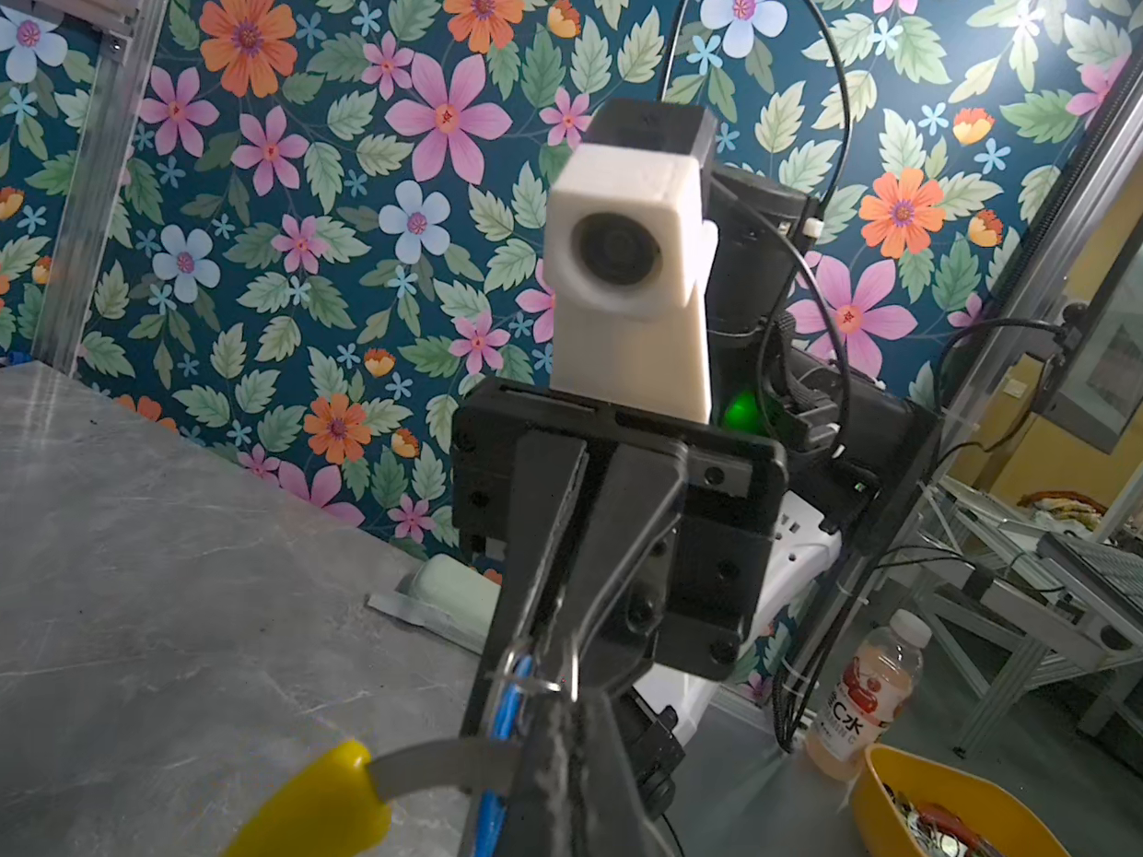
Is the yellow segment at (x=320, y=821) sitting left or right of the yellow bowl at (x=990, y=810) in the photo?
left
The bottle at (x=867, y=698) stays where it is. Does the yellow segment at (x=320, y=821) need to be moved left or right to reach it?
right
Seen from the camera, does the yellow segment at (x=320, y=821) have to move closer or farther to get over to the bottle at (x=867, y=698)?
farther
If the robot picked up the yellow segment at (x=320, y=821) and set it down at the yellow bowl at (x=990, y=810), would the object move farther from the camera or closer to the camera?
farther
